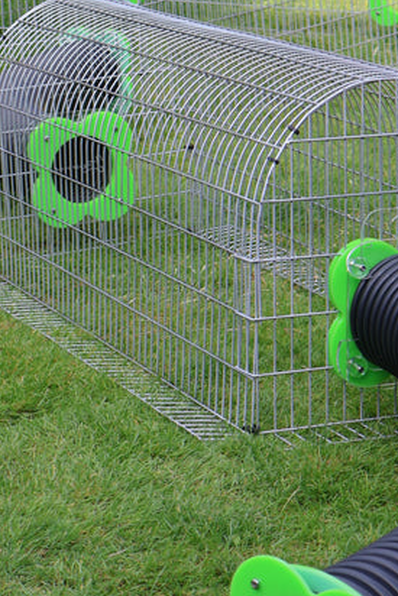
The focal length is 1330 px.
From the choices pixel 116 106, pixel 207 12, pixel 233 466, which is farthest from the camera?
pixel 207 12

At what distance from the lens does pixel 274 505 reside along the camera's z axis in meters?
2.55

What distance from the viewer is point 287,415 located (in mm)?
2907

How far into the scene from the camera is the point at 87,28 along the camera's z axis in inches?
141

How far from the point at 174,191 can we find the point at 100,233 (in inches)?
16.8

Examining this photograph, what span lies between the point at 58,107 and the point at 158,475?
120cm

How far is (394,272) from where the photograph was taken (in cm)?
274

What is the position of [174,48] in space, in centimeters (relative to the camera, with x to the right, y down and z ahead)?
(-6, -62, 326)

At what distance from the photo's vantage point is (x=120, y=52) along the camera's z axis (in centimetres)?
341

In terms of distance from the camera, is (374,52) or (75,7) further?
(374,52)

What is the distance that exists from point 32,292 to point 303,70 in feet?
3.36

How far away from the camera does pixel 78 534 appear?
8.13 feet

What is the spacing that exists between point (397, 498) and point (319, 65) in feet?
3.26

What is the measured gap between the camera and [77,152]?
3.48 m

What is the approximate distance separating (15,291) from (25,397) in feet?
2.15

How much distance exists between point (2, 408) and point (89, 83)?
879 mm

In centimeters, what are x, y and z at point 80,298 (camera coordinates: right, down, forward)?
(-31, 0, 343)

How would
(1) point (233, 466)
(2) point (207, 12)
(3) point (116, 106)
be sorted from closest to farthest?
(1) point (233, 466)
(3) point (116, 106)
(2) point (207, 12)

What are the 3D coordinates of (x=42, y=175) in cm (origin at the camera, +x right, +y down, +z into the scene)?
(-42, -33, 356)

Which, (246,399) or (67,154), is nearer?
(246,399)

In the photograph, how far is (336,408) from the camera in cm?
295

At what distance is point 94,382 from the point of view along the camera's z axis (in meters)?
3.04

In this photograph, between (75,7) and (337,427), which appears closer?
(337,427)
